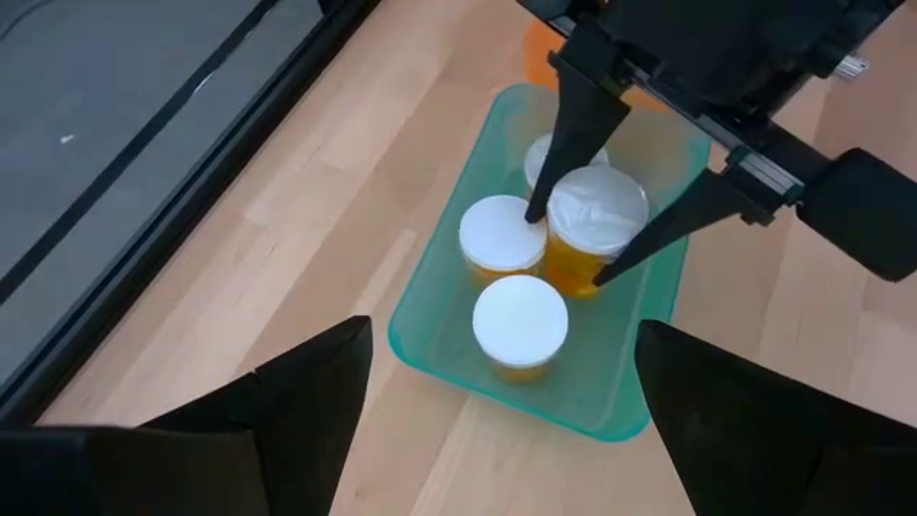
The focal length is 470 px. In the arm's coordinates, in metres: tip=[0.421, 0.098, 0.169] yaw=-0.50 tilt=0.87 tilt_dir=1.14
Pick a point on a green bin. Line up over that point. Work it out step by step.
Green bin: pixel (446, 310)
Where the gripper would land: (506, 448)
Offset right in the image ≈ -0.034 m
Offset up in the image ≈ 0.084 m
Image right, in the arm's axes = (cos(yaw), sin(yaw)) = (cos(-0.50), sin(-0.50)) = (0.878, -0.479)
Image up, in the arm's axes = (-sin(yaw), cos(yaw)) = (0.479, 0.878)
Move = offset right * image right + offset up * image up = -0.034 * (0.878, -0.479) + 0.084 * (0.479, 0.878) = (0.010, 0.090) m
Target = tip + move = (0.421, 0.098) + (0.010, 0.090) = (0.431, 0.188) m
Length of the move = sqrt(0.010^2 + 0.090^2) = 0.091 m
Lined up before the move (within 0.02 m)? 0.091 >= 0.02, so no
